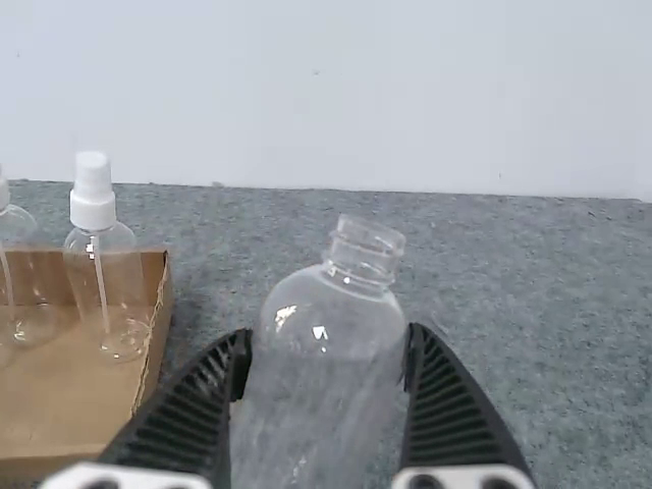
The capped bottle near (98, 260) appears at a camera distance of 27.7 cm.
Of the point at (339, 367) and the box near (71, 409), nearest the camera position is the point at (339, 367).
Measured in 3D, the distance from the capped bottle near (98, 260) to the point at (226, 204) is 22.1 cm.
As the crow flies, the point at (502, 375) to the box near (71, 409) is 29.6 cm.
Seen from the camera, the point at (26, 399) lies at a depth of 29.2 cm.
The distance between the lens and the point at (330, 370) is 12.2 cm.
